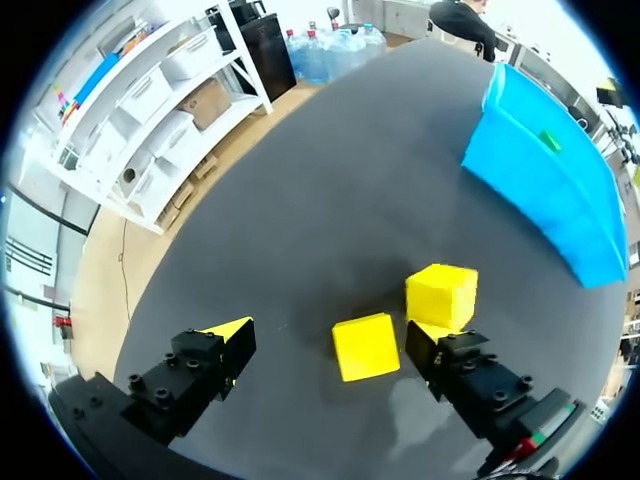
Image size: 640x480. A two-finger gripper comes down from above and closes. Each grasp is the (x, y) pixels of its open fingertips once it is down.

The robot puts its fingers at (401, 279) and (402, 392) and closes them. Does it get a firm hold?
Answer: No

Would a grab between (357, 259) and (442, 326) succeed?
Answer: No

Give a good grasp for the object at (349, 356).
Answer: [[321, 350], [406, 331]]

